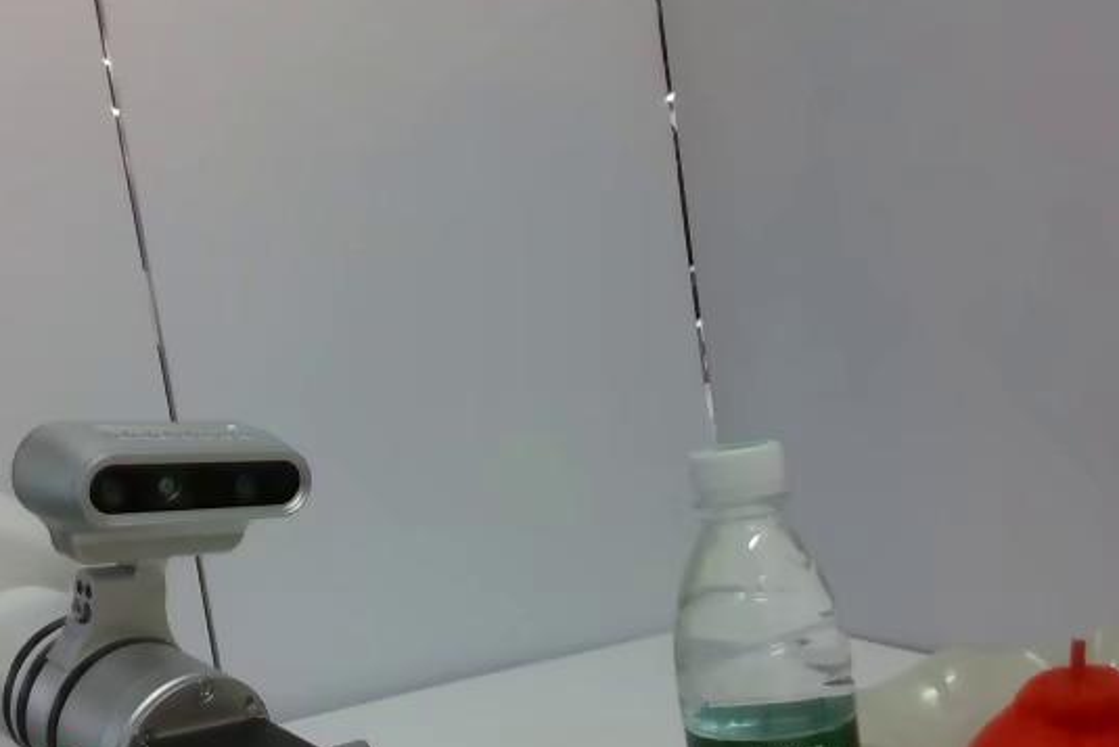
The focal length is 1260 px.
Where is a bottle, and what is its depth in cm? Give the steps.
Position in the image: (762, 647)
Edge pixels: (682, 717), (854, 697)
Span in the image = √((854 - 682)² + (717 - 697)²) = 173 px
Physical span ≈ 5.8 cm
Distance = focal length · physical span / span in the image = 1260 · 5.8 / 173 = 42.2 cm
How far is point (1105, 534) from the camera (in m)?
0.656
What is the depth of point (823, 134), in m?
0.788
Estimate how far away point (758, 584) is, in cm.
42.4
